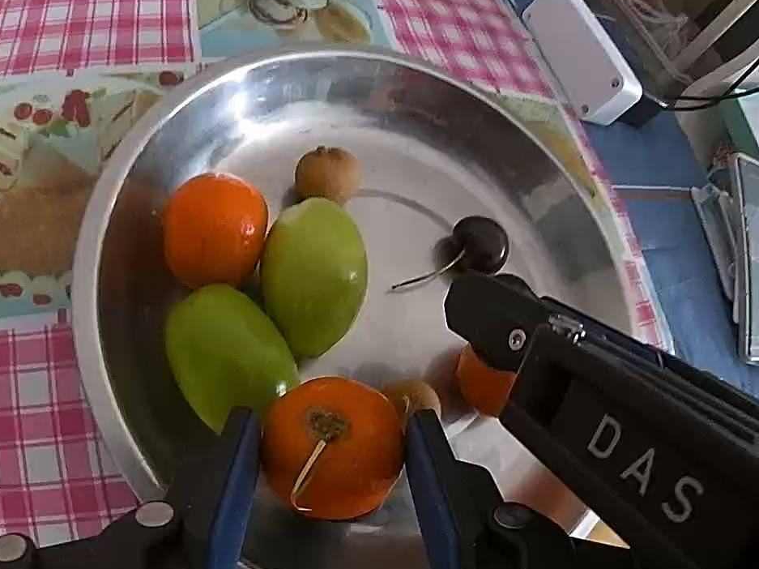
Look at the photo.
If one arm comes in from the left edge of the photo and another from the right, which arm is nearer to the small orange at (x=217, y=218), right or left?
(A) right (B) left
B
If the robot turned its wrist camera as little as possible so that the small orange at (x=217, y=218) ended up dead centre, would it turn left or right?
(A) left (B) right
A
